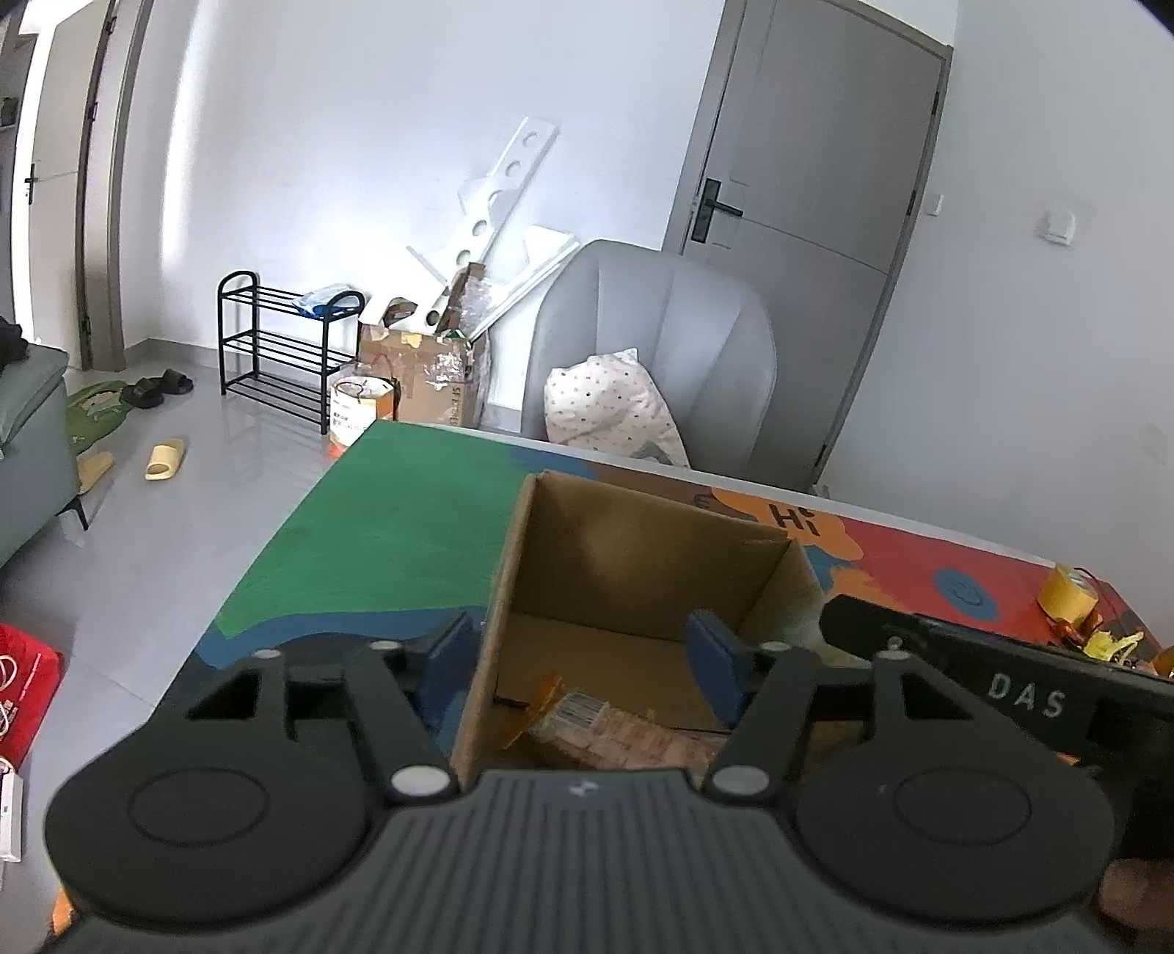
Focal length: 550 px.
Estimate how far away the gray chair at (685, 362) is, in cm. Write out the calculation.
Actual size: about 45.9 cm
Edges: (533, 332), (777, 380)
Size in the image = sqrt((777 - 533)^2 + (380 - 332)^2) = 249 px
Distance = focal length * actual size / size in the image = 550 * 45.9 / 249 = 101.4 cm
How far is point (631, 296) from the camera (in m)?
1.003
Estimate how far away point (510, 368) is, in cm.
192.6
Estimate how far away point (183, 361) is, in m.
2.011
